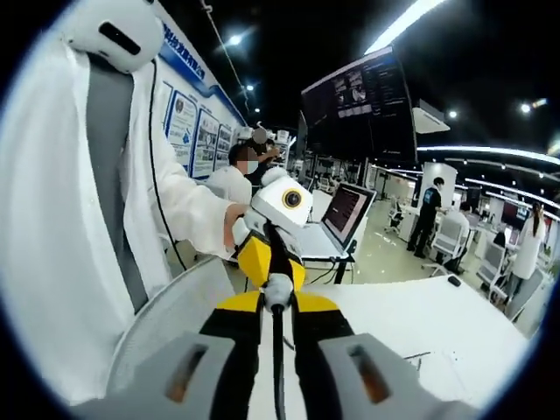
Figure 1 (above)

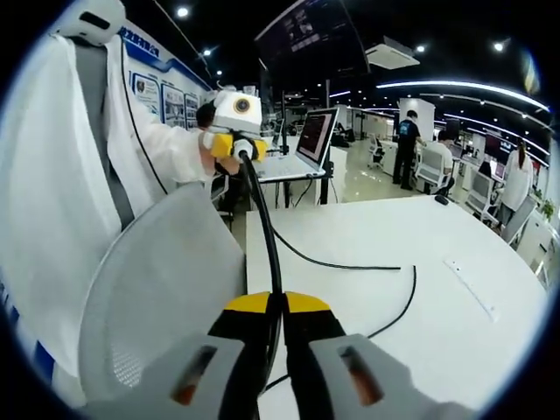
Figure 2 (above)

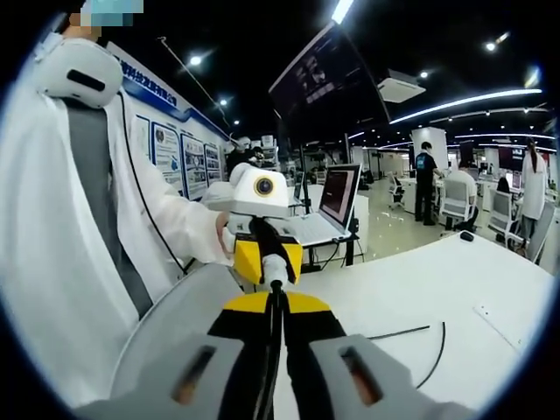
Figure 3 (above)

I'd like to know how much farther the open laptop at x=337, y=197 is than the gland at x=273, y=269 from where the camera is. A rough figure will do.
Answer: 56 centimeters
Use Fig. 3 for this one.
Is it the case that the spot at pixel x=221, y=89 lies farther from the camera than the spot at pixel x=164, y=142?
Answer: Yes
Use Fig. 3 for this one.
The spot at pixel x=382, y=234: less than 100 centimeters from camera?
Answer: No
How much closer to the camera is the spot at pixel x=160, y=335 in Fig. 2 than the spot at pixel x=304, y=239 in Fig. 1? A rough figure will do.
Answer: 56 centimeters
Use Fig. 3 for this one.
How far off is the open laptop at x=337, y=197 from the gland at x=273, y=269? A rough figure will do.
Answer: 62 centimeters
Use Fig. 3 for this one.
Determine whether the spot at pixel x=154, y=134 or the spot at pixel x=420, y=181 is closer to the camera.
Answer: The spot at pixel x=154, y=134
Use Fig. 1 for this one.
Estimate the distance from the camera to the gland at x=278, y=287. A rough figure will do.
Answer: 12 centimeters
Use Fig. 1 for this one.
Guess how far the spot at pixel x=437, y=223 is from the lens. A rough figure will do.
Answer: 252 centimeters
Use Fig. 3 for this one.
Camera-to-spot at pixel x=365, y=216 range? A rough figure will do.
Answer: 202 centimeters
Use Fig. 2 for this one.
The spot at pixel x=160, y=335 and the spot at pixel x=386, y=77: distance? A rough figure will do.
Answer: 542 centimeters
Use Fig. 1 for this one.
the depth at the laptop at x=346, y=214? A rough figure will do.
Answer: 69 centimeters
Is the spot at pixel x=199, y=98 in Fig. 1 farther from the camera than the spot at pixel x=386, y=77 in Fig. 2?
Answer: No
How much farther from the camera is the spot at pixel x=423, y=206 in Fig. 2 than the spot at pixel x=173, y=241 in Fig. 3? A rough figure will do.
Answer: 40 centimeters
